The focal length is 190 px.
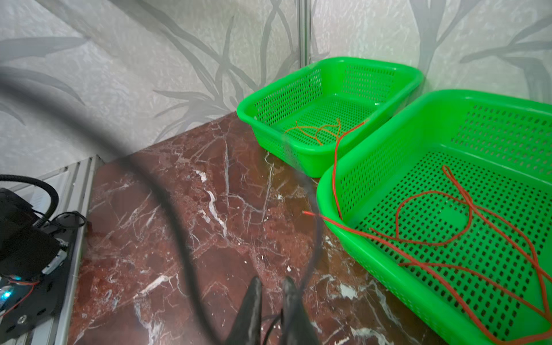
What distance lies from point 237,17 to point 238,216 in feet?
1.765

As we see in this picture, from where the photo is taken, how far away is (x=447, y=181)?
12.98 inches

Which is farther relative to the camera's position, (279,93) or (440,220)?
(279,93)

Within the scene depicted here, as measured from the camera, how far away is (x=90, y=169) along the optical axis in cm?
51.6

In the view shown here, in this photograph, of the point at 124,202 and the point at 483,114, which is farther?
the point at 124,202

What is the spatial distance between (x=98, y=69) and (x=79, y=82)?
5.4cm

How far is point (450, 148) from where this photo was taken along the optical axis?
0.374 m

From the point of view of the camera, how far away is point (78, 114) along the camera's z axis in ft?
1.633

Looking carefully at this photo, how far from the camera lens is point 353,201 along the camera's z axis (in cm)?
30.2

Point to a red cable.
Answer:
[334,173]

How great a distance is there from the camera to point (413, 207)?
0.305 meters

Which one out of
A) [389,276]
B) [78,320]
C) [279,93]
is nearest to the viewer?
[389,276]

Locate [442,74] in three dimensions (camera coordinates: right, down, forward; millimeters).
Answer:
(361, -193, 403)

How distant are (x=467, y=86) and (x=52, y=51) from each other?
0.865 meters

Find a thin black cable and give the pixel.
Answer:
(319, 237)

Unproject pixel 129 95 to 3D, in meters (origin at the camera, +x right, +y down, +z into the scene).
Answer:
(-0.379, -0.201, 0.529)

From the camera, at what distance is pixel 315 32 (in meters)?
0.637

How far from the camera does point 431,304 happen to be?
14.7 cm

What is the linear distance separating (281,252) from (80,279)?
0.321 meters
